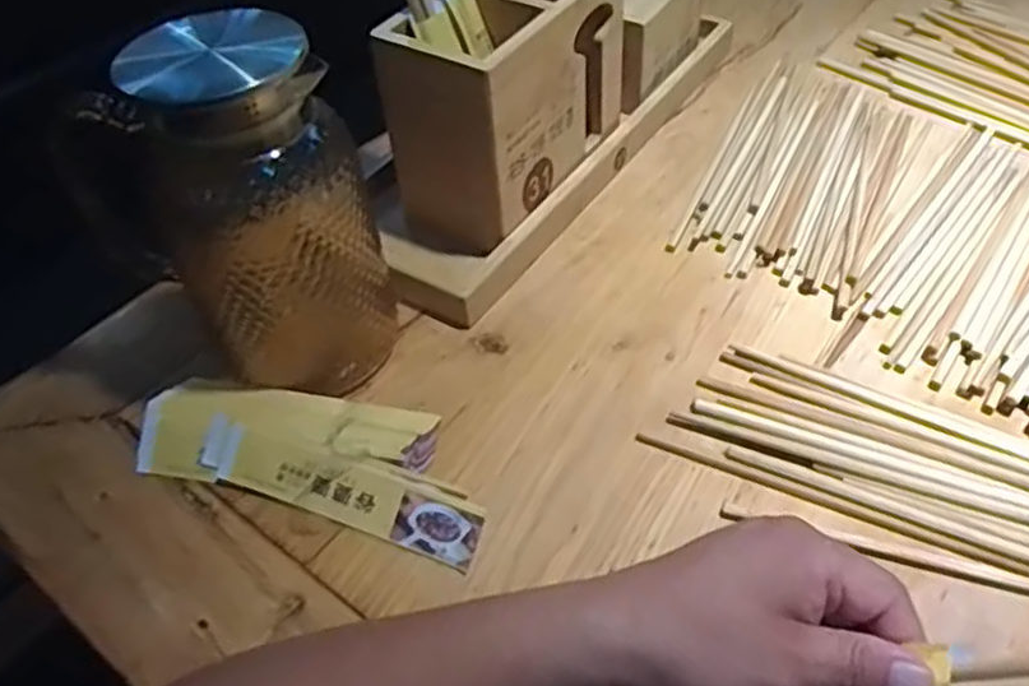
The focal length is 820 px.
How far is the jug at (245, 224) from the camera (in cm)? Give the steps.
Edge pixels: (193, 14), (330, 396)
Actual size ≈ 22.5 cm
Apparent size = √((330 − 193)² + (396 − 14)²) = 406 px
Distance = focal length × actual size ÷ apparent size = 820 × 22.5 ÷ 406 = 45.4 cm
